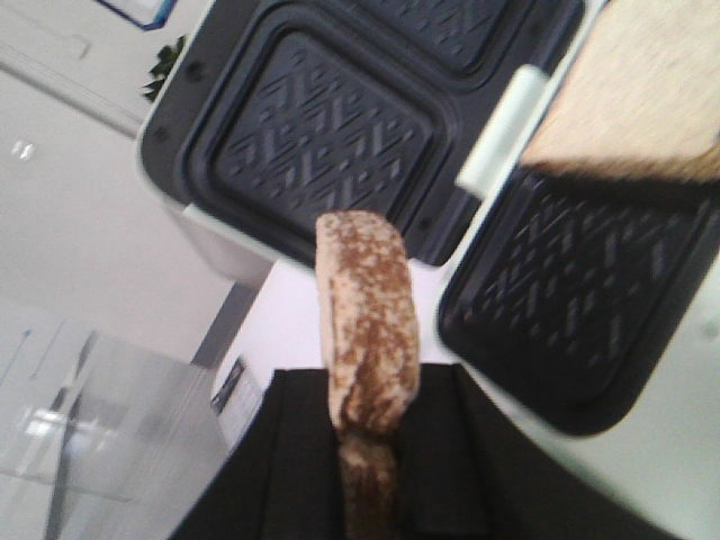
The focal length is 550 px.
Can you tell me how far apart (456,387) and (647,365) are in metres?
0.130

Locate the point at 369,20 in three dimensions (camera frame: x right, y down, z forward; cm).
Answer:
(0.7, -13.2, 31.1)

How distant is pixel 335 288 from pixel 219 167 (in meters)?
0.212

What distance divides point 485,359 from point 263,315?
48.0cm

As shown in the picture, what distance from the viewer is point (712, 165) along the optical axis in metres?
0.210

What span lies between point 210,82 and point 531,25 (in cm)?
18.9

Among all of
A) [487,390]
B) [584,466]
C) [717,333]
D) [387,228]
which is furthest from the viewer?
[487,390]

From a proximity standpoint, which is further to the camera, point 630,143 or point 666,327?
point 630,143

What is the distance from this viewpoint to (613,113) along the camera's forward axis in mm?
260

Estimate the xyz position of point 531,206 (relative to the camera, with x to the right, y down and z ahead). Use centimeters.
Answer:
(9.5, -2.8, 30.4)

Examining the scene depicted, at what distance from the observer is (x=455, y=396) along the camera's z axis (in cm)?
10.9

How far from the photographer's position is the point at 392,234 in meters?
0.124

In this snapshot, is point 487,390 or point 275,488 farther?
point 487,390

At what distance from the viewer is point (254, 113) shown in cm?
30.2

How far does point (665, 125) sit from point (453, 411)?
0.187 meters

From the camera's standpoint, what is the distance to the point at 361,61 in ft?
1.028

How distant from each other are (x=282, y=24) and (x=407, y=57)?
0.073 metres

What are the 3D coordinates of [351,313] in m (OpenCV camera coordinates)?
(-0.001, 0.010, 0.103)

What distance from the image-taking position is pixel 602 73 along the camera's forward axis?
279 mm

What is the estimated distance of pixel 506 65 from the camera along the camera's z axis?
12.99 inches

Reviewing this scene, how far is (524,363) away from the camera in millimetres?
253

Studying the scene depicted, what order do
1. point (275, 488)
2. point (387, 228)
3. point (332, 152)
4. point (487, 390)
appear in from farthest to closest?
point (332, 152), point (487, 390), point (387, 228), point (275, 488)

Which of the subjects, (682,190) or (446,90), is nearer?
(682,190)
